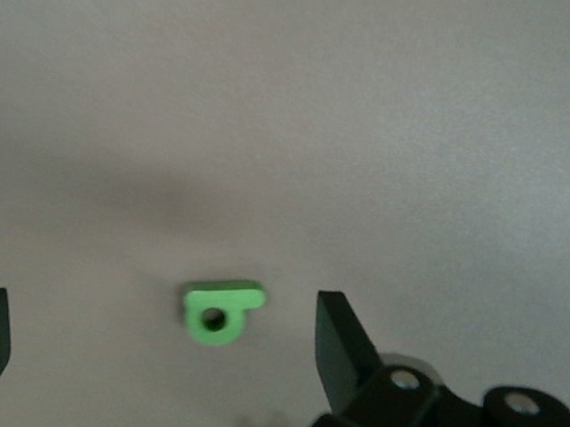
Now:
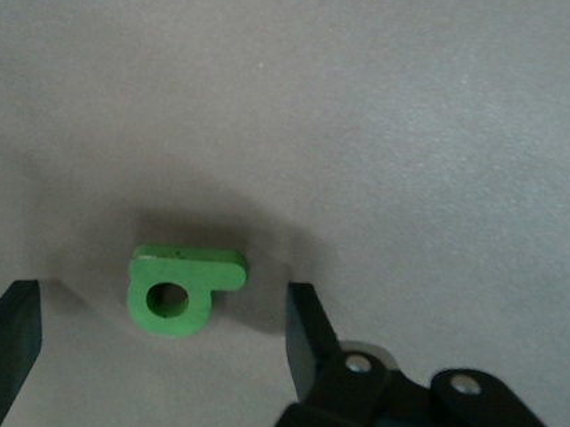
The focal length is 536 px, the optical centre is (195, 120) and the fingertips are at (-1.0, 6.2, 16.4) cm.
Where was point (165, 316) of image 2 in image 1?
[214, 330]
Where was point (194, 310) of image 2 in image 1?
[233, 324]
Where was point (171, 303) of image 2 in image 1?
[215, 320]
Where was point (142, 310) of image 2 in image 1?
[198, 328]
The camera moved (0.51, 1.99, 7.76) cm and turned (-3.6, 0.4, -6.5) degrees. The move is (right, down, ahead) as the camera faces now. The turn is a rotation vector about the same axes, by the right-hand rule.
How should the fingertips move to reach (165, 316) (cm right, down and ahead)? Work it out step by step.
Match in image 1: (214, 330)
Lens distortion: small
Corrected for the turn = (214, 330) rotated by (3.6, -0.4, 6.5) degrees = (188, 293)
Disparity in x = 188 - 165 = 23 px
Pixels from centre = 188 - 195 = -7 px
Depth = (focal length * move right - pixels from centre * move ahead) / disparity = (536 * 0.51 - (-7) * 7.76) / 23 = (273.36 - (-54.32)) / 23 = 327.68 / 23 = 14.2 cm
Right of the camera = (x - centre x) * depth / focal length = (165 - 195) * 14.2 / 536 = -0.8 cm
Down from the camera = (y - centre y) * depth / focal length = (316 - 120) * 14.2 / 536 = 5.2 cm
From the fingertips = (right, down, depth) - fingertips = (-0.8, 5.2, 14.2) - (-1.0, 6.2, 16.4) = (0.2, -1.0, -2.2) cm
Between the fingers? maybe
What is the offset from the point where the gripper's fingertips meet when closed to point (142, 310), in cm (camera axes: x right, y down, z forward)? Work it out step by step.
Match in image 1: (198, 328)
Lens distortion: small
Corrected for the turn = (198, 328) rotated by (3.6, -0.4, 6.5) degrees = (173, 289)
Disparity in x = 173 - 142 = 31 px
Pixels from centre = 173 - 195 = -22 px
Depth = (focal length * move right - pixels from centre * move ahead) / disparity = (536 * 0.51 - (-22) * 7.76) / 31 = (273.36 - (-170.72)) / 31 = 444.08 / 31 = 14.3 cm
Right of the camera = (x - centre x) * depth / focal length = (142 - 195) * 14.3 / 536 = -1.4 cm
Down from the camera = (y - centre y) * depth / focal length = (310 - 120) * 14.3 / 536 = 5.1 cm
From the fingertips = (right, down, depth) - fingertips = (-1.4, 5.1, 14.3) - (-1.0, 6.2, 16.4) = (-0.4, -1.1, -2.1) cm
Between the fingers? maybe
